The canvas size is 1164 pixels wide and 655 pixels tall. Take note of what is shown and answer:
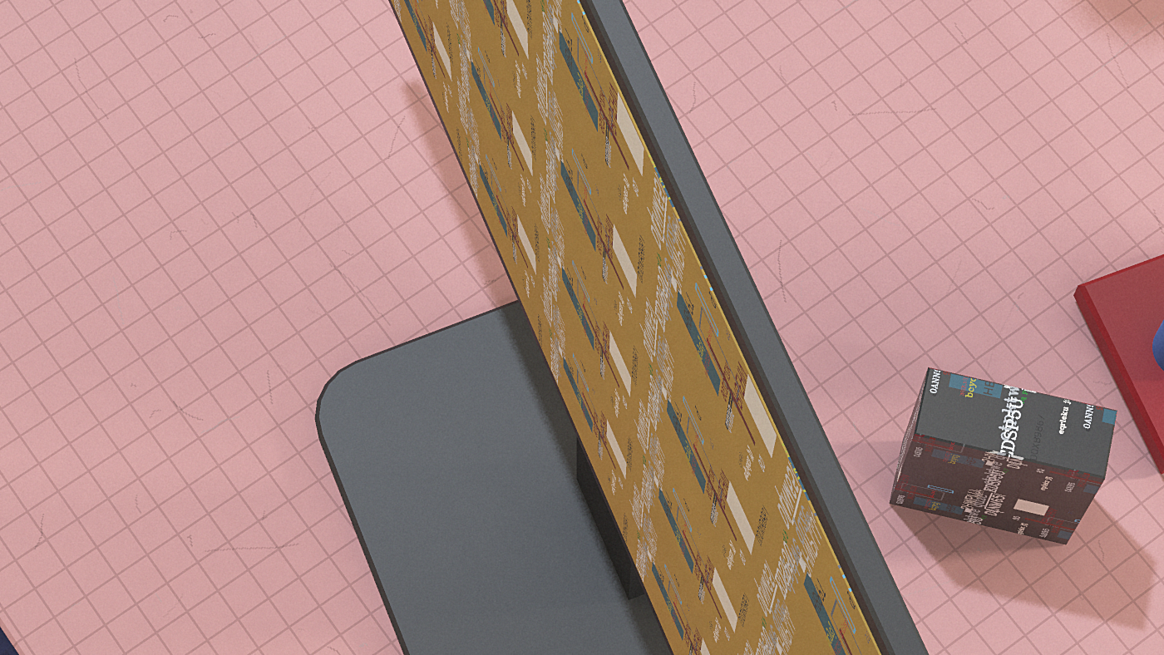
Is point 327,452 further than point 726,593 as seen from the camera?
Yes

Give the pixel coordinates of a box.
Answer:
(1002, 456)

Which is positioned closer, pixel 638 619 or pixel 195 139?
pixel 638 619

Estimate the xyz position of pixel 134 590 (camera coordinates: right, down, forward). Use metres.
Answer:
(-0.180, 0.106, 1.067)

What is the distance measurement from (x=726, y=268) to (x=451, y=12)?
27.5 centimetres

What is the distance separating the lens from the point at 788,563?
0.65 metres

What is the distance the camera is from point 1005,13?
1.16 m

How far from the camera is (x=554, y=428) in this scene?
42.59 inches

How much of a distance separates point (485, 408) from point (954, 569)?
201 millimetres

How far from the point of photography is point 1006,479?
3.348 ft

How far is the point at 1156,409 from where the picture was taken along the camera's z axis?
1078mm

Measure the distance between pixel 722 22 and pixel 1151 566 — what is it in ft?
0.98

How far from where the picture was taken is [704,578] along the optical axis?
2.569 ft

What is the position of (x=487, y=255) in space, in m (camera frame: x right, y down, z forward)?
(-0.040, -0.030, 1.121)

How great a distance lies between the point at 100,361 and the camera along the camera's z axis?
1.10 m

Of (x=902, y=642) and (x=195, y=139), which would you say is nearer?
(x=902, y=642)

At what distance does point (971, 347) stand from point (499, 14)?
0.40m

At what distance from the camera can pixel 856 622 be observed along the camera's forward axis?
59.6 cm
